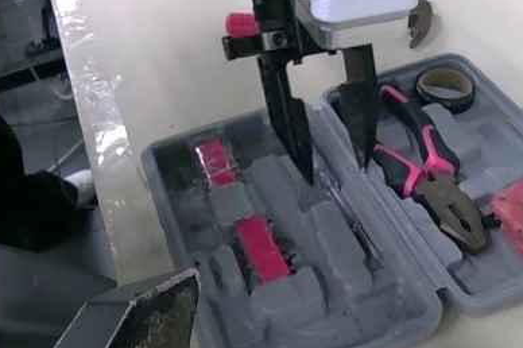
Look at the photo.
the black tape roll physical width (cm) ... 4
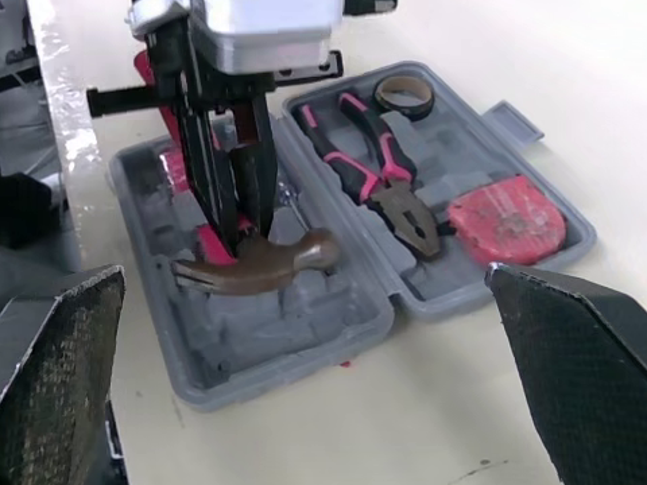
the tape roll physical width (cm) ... 4
